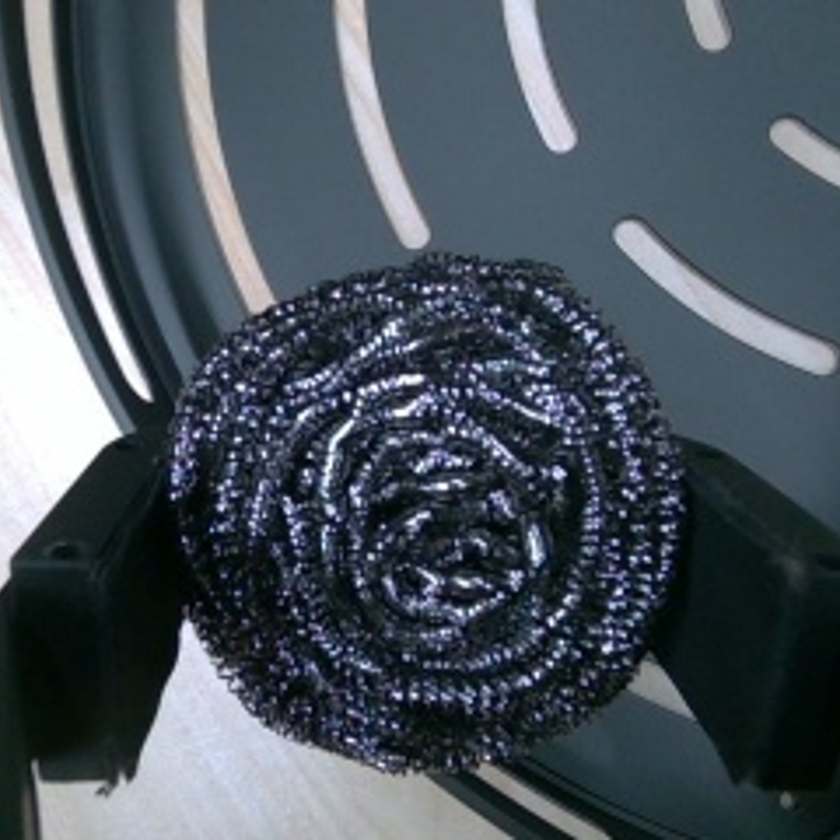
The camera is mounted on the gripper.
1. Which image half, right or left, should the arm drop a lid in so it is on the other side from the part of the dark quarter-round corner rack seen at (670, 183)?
left
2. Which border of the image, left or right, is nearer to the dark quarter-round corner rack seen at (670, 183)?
right
